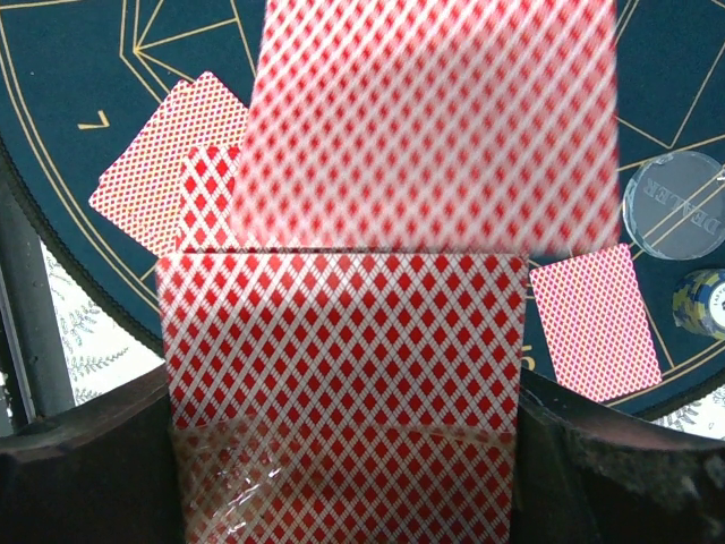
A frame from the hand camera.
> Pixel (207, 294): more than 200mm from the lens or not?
nope
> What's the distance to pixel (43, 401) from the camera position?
279mm
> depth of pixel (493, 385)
86mm
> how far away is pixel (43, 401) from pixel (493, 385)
291mm
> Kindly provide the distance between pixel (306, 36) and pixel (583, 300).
253mm
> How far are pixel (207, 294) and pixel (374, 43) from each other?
55mm
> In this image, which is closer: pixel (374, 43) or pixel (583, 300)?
pixel (374, 43)
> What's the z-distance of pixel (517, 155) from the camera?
84mm
